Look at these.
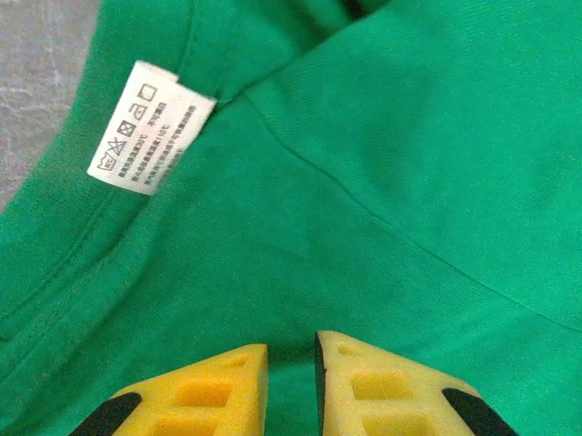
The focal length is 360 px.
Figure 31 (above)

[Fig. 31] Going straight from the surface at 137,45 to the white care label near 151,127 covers 1.8cm.
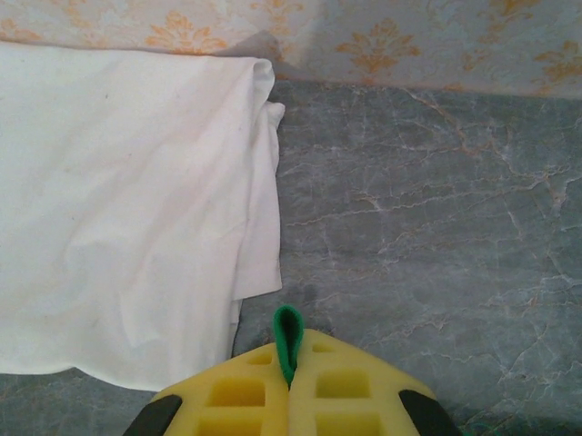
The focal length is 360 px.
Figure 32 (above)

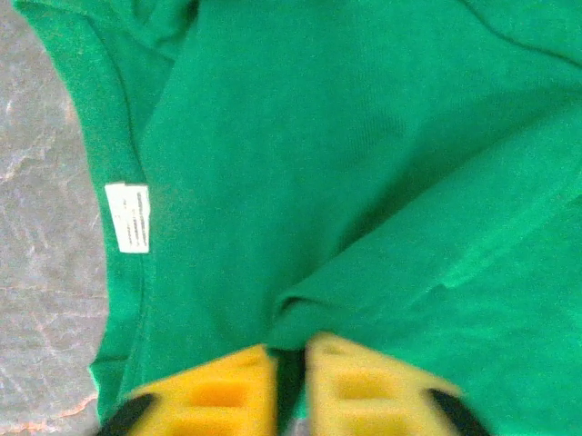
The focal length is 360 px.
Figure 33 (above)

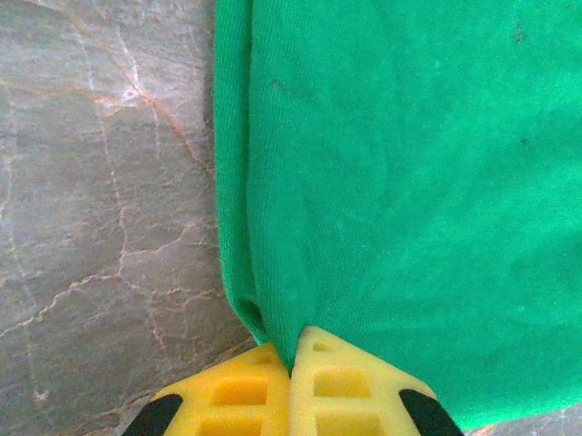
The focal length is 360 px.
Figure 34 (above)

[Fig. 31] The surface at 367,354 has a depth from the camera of 7.8cm.
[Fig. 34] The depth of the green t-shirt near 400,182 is 10.4cm.
